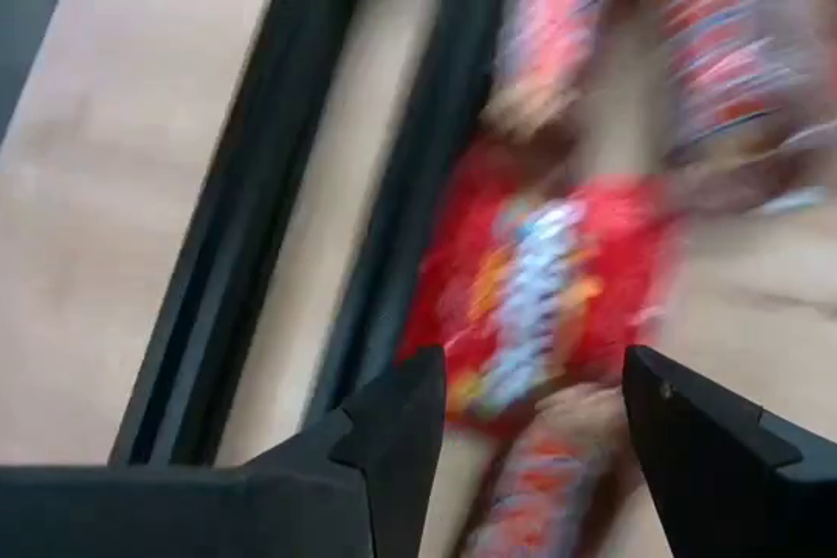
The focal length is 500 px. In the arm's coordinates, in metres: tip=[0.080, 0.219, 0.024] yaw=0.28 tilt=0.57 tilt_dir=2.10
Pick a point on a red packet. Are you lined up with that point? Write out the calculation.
Red packet: pixel (538, 303)
Spot straight below the gripper: (549, 374)
Error right in the image ≈ -0.003 m
Error up in the image ≈ 0.020 m
Image right, in the arm's axes = (cos(yaw), sin(yaw)) = (cos(0.28), sin(0.28)) = (0.961, 0.276)
Image up, in the arm's axes = (-sin(yaw), cos(yaw)) = (-0.276, 0.961)
Move = error right × image right + error up × image up = -0.003 × (0.961, 0.276) + 0.020 × (-0.276, 0.961) = (-0.008, 0.018) m
Target = tip + move = (0.080, 0.219) + (-0.008, 0.018) = (0.072, 0.237) m
Distance to move = √((-0.008)² + 0.018²) = 0.01970 m
Lined up (within 0.02 m)? 0.01970 < 0.02, so yes
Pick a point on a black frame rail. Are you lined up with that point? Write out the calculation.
Black frame rail: pixel (391, 219)
Spot straight below the gripper: (549, 374)
Error right in the image ≈ -0.045 m
Error up in the image ≈ 0.045 m
Image right, in the arm's axes = (cos(yaw), sin(yaw)) = (cos(0.28), sin(0.28)) = (0.961, 0.276)
Image up, in the arm's axes = (-sin(yaw), cos(yaw)) = (-0.276, 0.961)
Move = error right × image right + error up × image up = -0.045 × (0.961, 0.276) + 0.045 × (-0.276, 0.961) = (-0.056, 0.031) m
Target = tip + move = (0.080, 0.219) + (-0.056, 0.031) = (0.024, 0.250) m
Distance to move = √((-0.056)² + 0.031²) = 0.064 m
Lined up (within 0.02 m)? 0.064 ≥ 0.02, so no
